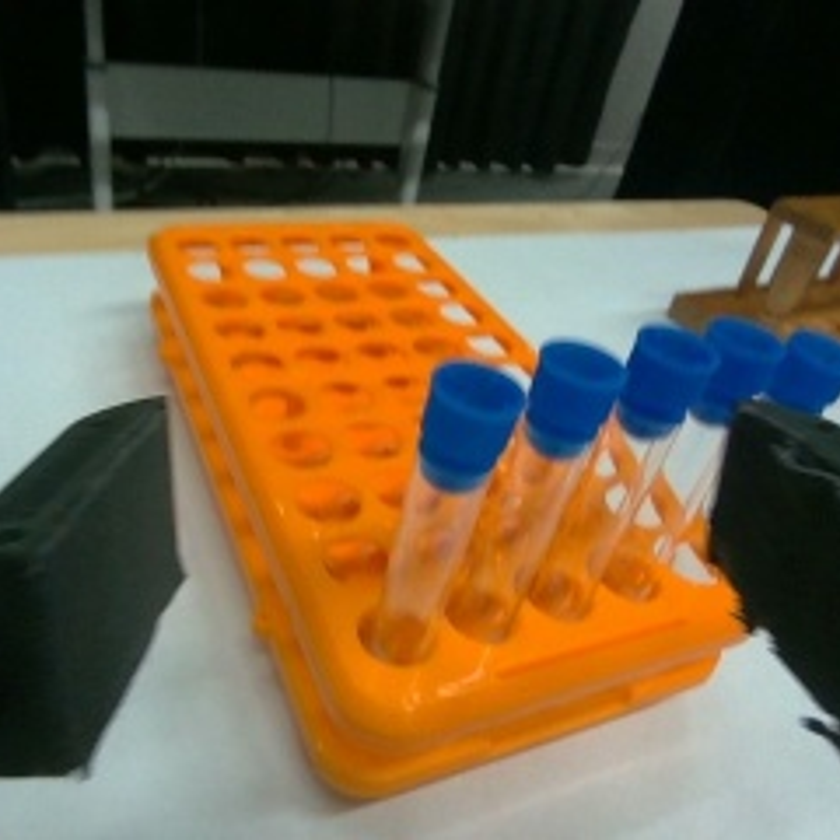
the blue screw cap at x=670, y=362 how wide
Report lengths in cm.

1.4 centimetres

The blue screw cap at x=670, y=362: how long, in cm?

2.2 centimetres

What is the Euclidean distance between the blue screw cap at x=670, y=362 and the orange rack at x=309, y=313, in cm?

16.0 centimetres

